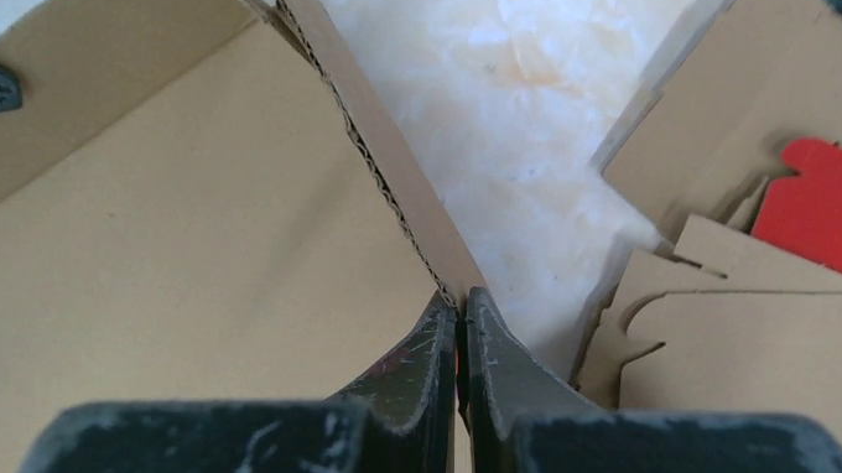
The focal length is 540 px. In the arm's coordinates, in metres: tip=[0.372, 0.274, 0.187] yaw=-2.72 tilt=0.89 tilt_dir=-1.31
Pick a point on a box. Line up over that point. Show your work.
Box: at (187, 263)
Spot straight below the gripper: (427, 270)
Error right in the picture ≈ -0.106 m
Error up in the picture ≈ 0.001 m
Picture right, in the arm's axes = (cos(yaw), sin(yaw)) = (cos(-2.72), sin(-2.72)) = (-0.912, -0.409)
Picture up, in the arm's axes = (-sin(yaw), cos(yaw)) = (0.409, -0.912)
Move = error right * picture right + error up * picture up = -0.106 * (-0.912, -0.409) + 0.001 * (0.409, -0.912) = (0.097, 0.042) m
New position = tip + move = (0.372, 0.274) + (0.097, 0.042) = (0.469, 0.316) m
Length of the move = sqrt(0.097^2 + 0.042^2) = 0.106 m
Lined up before moving (within 0.02 m)? 0.106 >= 0.02, so no
